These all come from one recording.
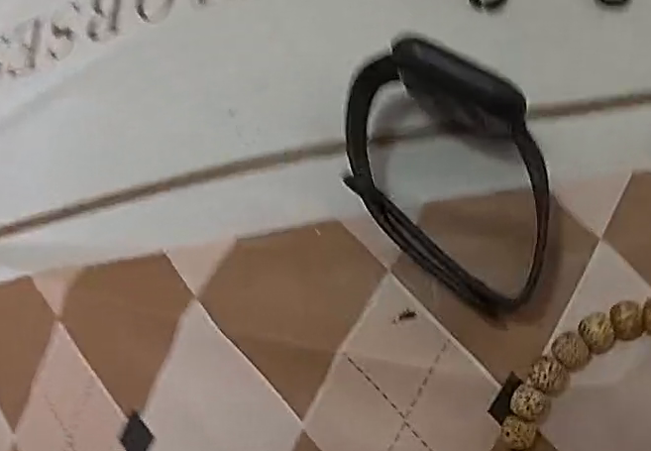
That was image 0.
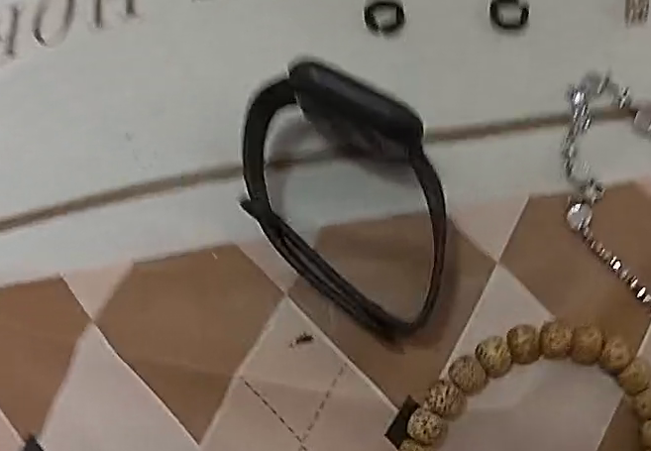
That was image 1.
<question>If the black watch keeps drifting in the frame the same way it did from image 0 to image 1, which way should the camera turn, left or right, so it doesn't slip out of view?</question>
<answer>left</answer>
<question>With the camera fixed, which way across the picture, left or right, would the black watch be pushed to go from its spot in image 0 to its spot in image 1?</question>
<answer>left</answer>
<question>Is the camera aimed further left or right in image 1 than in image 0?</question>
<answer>right</answer>
